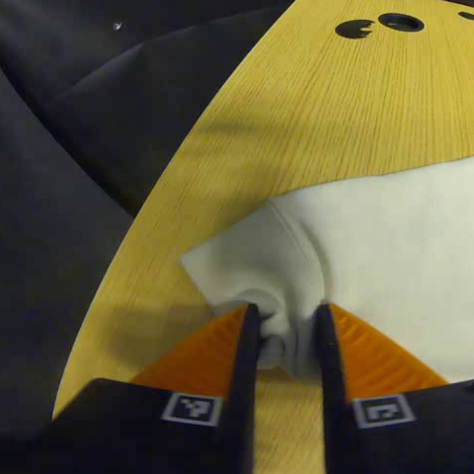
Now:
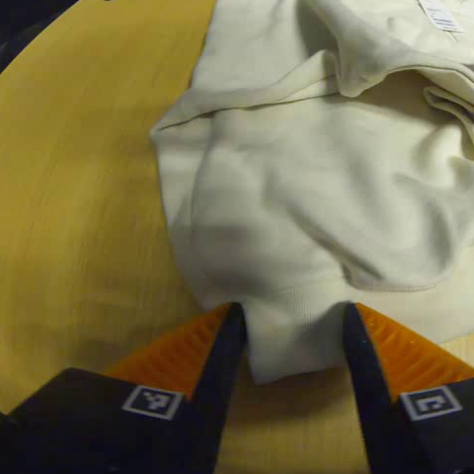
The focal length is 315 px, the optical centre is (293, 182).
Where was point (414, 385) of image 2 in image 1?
on the gripper
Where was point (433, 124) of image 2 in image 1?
out of view
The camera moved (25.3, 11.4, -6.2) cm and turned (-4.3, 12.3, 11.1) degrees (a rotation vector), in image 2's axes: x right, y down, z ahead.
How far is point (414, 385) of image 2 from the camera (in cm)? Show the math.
Match in image 1: it moves with the camera, so can't triangulate
Depth by eye ~ 6.8 cm
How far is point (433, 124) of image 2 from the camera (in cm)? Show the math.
Match in image 1: out of view, so can't triangulate
Depth by eye ~ 19.5 cm
